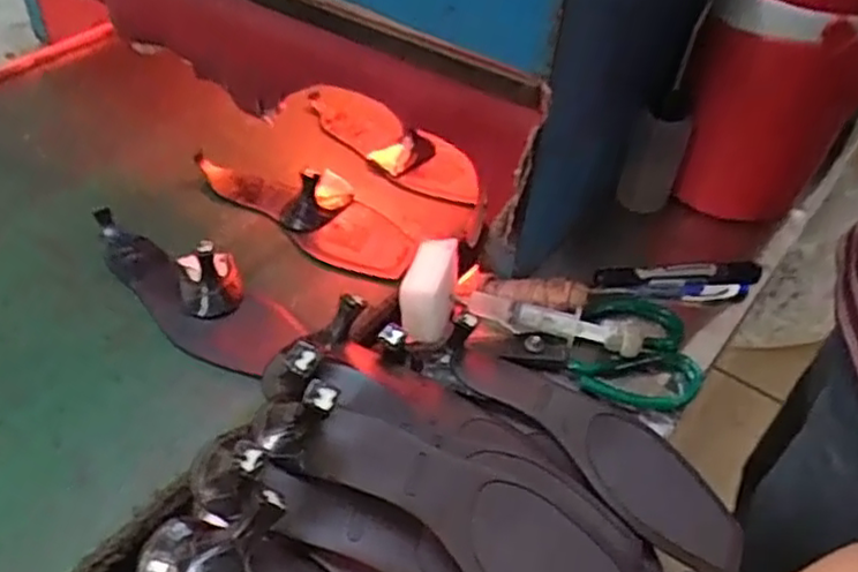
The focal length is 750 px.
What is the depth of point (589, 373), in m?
0.545
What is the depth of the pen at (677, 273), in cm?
61.0
